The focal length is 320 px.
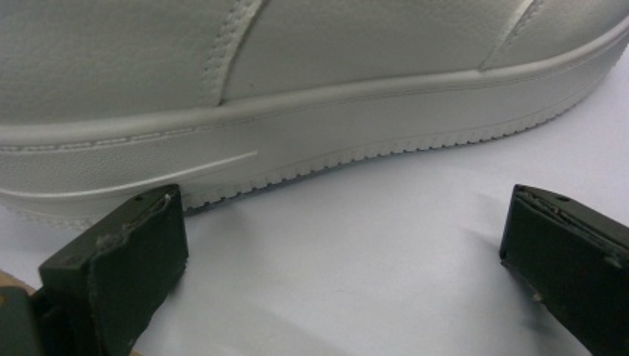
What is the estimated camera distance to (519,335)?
84mm

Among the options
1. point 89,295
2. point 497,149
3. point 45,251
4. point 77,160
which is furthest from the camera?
point 497,149

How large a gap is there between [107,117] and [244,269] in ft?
0.175

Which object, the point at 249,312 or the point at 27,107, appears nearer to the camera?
the point at 27,107

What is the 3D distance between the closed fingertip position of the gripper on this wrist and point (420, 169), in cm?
3.2

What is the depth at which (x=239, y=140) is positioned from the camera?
86mm

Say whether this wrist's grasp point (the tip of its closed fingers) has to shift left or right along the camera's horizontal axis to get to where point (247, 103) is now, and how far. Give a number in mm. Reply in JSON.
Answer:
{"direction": "left", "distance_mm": 25}

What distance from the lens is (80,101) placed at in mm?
65

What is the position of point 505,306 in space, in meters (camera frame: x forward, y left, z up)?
(0.089, -0.053, -0.036)

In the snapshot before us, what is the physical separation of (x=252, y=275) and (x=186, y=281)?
0.019 meters

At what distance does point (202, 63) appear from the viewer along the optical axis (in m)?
0.067

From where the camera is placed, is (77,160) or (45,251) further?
(45,251)

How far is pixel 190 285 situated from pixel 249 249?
1.9cm

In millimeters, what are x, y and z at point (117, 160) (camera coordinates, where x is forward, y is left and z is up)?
(75, 46, 4)

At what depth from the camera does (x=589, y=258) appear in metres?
0.061

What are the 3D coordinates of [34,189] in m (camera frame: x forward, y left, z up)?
(0.078, 0.068, -0.003)

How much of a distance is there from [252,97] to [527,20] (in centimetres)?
7.7

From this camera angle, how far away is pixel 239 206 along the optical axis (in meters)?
0.108

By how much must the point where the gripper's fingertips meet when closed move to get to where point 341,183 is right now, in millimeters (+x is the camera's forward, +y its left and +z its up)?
(2, -1, 5)

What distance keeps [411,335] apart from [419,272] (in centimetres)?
1.8

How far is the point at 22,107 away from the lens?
63 mm

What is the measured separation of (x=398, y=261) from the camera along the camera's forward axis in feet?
0.319

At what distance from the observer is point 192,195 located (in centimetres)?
8.6

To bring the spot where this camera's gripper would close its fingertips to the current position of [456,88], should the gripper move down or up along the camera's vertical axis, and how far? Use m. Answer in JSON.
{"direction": "up", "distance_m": 0.034}

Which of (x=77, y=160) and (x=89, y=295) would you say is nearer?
(x=89, y=295)

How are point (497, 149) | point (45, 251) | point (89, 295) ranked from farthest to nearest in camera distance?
point (497, 149) > point (45, 251) > point (89, 295)

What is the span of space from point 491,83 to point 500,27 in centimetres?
2.0
